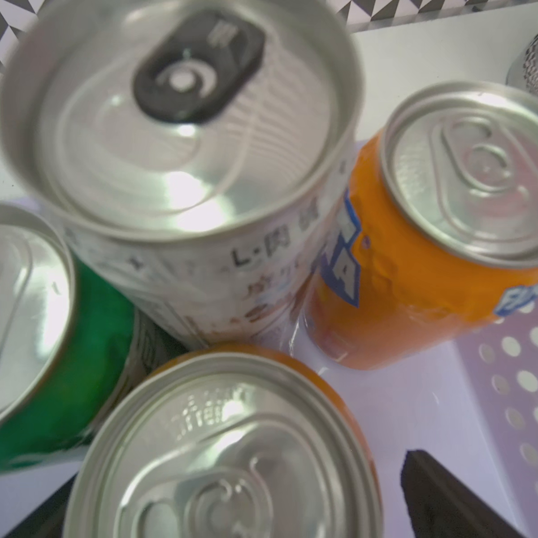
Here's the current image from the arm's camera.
<question>When shrinking the frame from the right edge only, which survives the crop longest, the orange can at (x=473, y=206) or the silver-white can at (x=177, y=113)?</question>
<answer>The silver-white can</answer>
<question>To bring the silver-white can at (x=177, y=113) horizontally closer to the orange can at (x=473, y=206), is moving it rightward in the image the wrong way?</question>
<answer>No</answer>
<question>With a depth crop keeping only points farther than some threshold, which of the orange can at (x=473, y=206) or the silver-white can at (x=177, y=113) could be kept while the other is removed?</question>
<answer>The orange can</answer>
